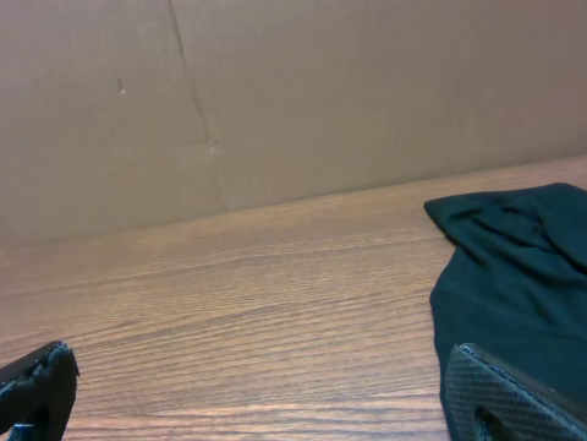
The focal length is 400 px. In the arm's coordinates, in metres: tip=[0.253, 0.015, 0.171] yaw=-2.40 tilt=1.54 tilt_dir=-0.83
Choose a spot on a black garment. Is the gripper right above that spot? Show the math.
Black garment: pixel (542, 295)
Where the gripper would land: below the image
Offset right in the image ≈ 0.206 m
Offset up in the image ≈ 0.200 m
Image right, in the arm's axes = (cos(yaw), sin(yaw)) = (cos(-2.40), sin(-2.40)) = (-0.737, -0.675)
Image up, in the arm's axes = (-sin(yaw), cos(yaw)) = (0.675, -0.737)
Move = offset right × image right + offset up × image up = 0.206 × (-0.737, -0.675) + 0.200 × (0.675, -0.737) = (-0.017, -0.286) m
Goal = tip + move = (0.253, 0.015) + (-0.017, -0.286) = (0.236, -0.271) m
Distance to move = √((-0.017)² + (-0.286)²) = 0.287 m
Lined up (within 0.02 m)? 0.287 ≥ 0.02, so no
